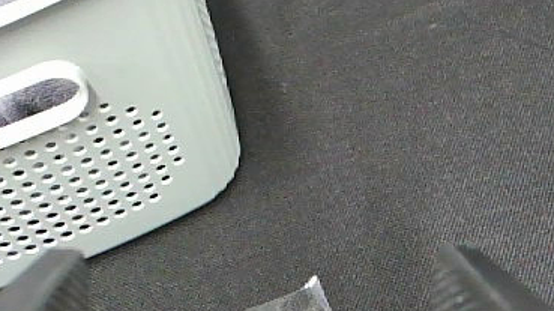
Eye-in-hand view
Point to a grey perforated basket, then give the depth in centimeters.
column 162, row 63, 35 centimeters
